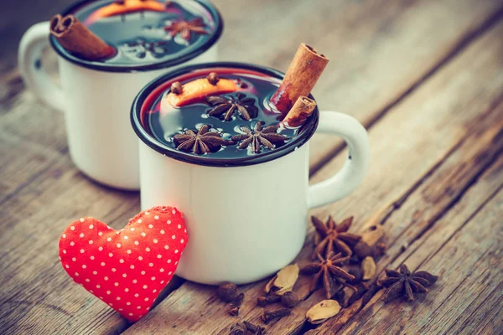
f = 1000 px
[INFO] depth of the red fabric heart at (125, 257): 43.3 cm
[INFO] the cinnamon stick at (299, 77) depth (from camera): 45.3 cm
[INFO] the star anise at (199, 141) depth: 43.2 cm
